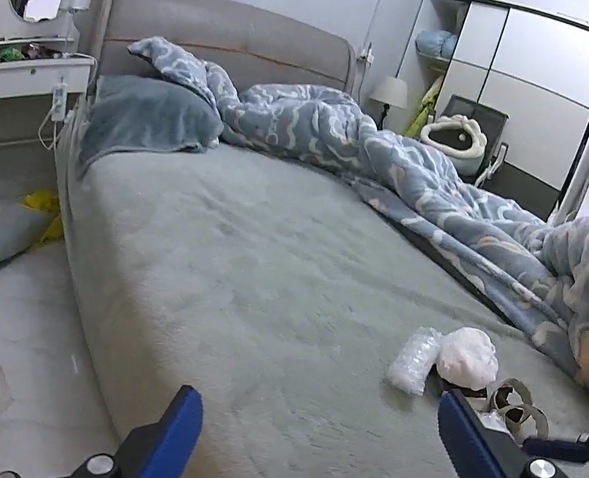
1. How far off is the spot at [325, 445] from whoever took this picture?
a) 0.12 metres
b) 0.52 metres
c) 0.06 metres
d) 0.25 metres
d
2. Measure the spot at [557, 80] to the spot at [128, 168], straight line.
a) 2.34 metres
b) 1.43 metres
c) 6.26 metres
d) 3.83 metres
a
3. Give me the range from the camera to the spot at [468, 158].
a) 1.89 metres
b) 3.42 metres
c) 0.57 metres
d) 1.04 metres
a
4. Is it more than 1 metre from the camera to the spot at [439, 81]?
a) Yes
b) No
a
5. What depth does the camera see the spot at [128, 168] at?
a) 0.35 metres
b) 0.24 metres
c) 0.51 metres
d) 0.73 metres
d
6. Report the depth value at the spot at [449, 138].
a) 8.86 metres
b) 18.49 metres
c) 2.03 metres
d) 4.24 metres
c
